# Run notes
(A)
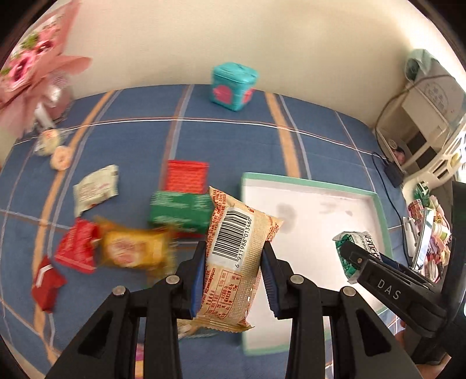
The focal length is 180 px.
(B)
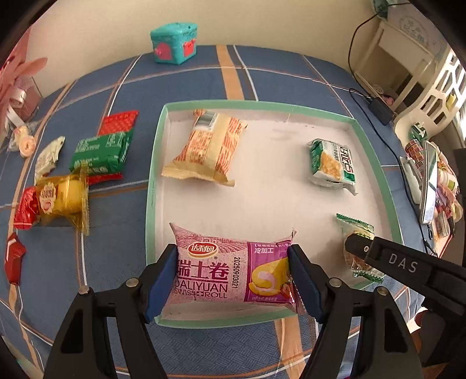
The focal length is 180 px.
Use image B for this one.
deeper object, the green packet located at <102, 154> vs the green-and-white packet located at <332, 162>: the green-and-white packet
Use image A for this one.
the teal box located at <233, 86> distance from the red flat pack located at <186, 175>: 199 mm
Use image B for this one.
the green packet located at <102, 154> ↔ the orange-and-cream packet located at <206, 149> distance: 114 mm
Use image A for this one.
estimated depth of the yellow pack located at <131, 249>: 157 mm
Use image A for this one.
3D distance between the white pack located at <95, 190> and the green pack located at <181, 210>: 144 mm
